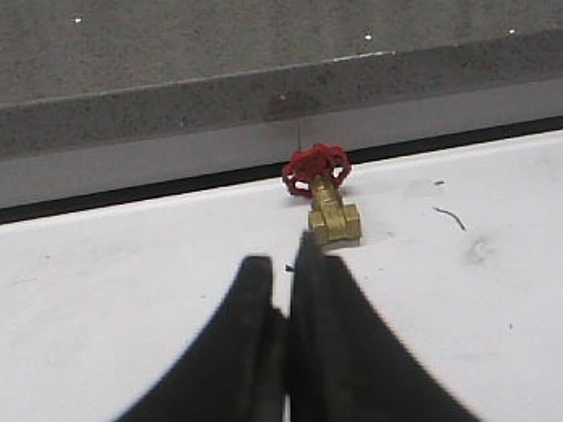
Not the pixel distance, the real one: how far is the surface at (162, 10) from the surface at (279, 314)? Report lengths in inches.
24.5 inches
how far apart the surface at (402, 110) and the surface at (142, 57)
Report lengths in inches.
8.3 inches
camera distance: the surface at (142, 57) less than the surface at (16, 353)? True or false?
false
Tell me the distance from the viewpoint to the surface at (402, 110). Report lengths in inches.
24.7 inches
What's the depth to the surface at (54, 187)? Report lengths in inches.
24.0 inches
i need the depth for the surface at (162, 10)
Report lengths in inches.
27.5 inches
